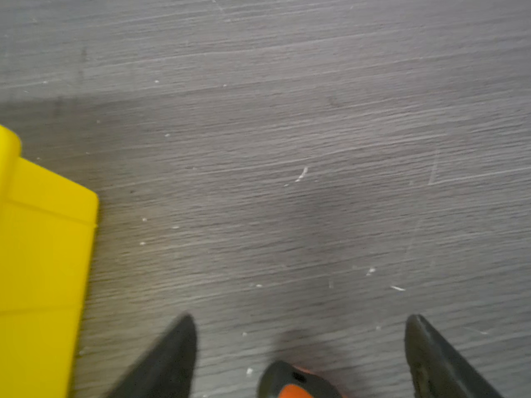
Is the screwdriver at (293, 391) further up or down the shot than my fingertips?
Down.

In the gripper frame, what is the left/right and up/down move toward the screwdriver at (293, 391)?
Left: 0.5 centimetres and down: 5.5 centimetres.

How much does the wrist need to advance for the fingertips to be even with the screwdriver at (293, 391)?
0.8 centimetres.

